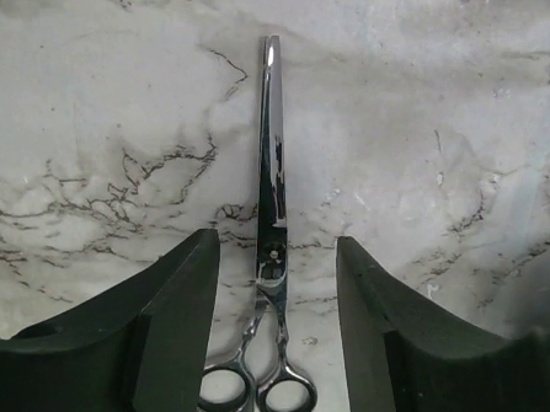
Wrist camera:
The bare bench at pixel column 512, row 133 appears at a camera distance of 7 in.
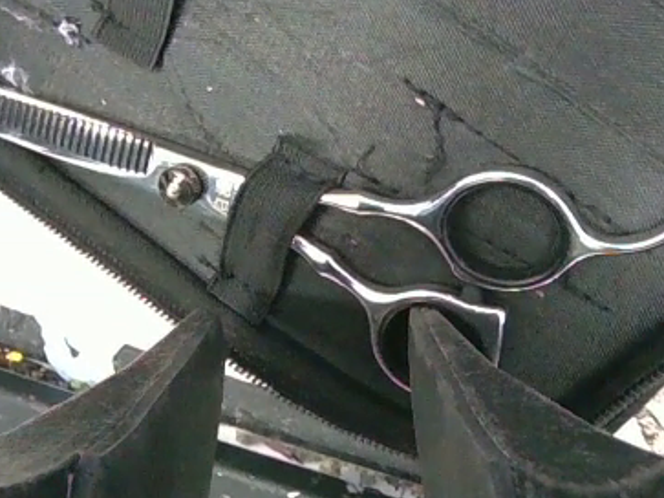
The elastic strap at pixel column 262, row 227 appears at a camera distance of 6 in.
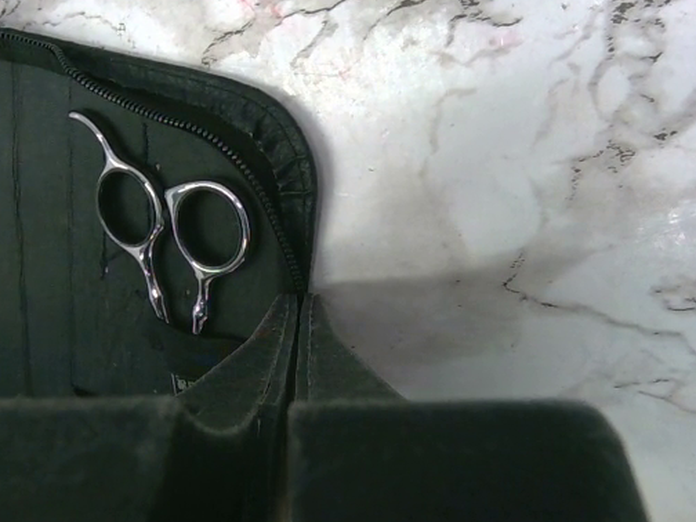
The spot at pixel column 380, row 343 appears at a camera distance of 6 in.
